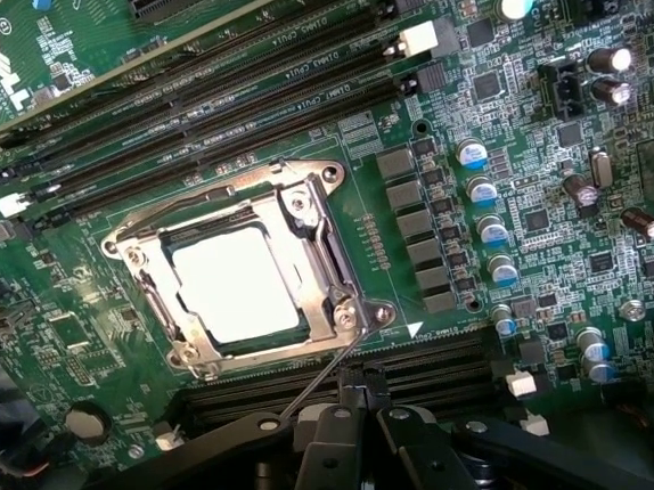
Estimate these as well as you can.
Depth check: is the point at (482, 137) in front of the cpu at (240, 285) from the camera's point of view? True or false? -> True.
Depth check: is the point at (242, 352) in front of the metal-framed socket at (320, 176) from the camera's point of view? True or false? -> False.
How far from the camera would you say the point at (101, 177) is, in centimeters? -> 16.2 cm.
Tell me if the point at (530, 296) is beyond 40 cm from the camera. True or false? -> False.
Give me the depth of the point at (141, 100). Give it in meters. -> 0.147 m.
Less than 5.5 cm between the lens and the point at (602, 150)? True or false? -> False.
